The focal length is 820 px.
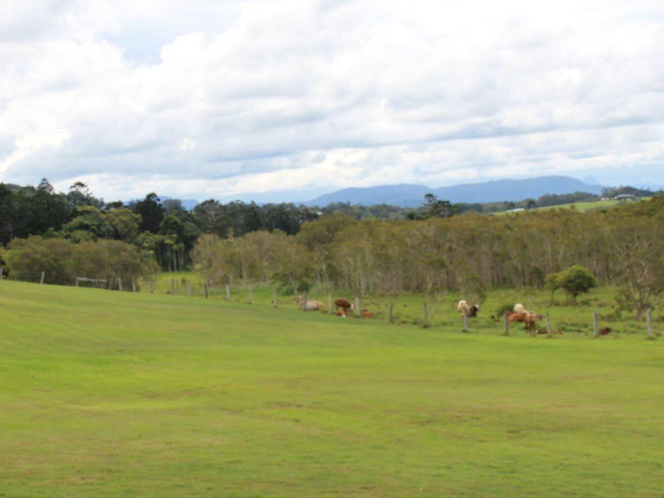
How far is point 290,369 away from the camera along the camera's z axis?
2580cm

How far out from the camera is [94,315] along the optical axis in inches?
1534

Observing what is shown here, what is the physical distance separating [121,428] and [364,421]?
5002mm

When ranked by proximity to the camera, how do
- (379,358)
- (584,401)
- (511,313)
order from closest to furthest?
(584,401), (379,358), (511,313)

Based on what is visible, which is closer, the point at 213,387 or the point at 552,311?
the point at 213,387

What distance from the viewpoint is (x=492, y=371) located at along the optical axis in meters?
26.4

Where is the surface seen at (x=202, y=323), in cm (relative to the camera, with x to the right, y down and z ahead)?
(-653, 375, 4111)

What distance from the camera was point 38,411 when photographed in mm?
16990

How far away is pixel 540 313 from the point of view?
61073mm

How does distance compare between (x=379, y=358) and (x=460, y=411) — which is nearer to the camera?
(x=460, y=411)

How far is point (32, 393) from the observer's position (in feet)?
64.2

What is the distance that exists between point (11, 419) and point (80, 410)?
190 centimetres

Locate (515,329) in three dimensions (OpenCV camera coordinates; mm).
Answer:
(11187, 4941, 51207)

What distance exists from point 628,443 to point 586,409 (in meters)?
3.74

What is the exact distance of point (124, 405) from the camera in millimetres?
18476

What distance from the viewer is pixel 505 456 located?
14.4 m

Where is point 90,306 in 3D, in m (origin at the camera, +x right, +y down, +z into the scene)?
(-12.99, 3.09, 43.31)

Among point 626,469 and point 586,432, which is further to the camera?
point 586,432

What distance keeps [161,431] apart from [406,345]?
74.7 feet

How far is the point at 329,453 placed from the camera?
1393 cm

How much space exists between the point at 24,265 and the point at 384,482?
236 ft

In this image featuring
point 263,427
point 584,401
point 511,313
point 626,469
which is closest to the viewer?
point 626,469

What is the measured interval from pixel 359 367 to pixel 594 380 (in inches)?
280
